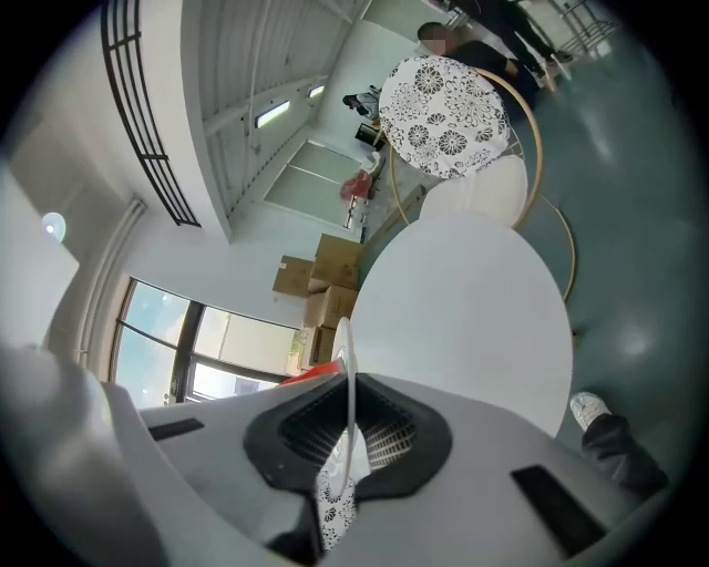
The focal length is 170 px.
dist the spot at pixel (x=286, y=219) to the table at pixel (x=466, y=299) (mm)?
3626 mm
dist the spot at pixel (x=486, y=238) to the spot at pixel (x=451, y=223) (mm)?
71 mm
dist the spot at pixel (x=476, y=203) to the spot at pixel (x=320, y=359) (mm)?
1813 mm
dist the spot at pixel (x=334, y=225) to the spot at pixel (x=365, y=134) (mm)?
3781 mm
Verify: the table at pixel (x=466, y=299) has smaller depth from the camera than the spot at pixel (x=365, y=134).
yes
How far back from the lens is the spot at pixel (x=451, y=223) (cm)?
21.5 cm
